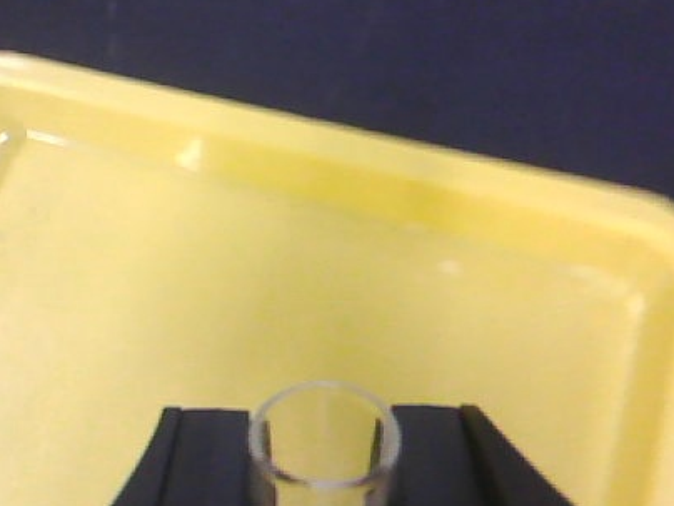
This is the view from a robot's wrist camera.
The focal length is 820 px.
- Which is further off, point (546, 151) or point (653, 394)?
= point (546, 151)
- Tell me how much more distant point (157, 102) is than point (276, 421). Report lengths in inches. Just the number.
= 8.6
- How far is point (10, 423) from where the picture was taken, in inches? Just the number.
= 12.9
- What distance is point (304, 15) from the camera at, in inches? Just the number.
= 14.7
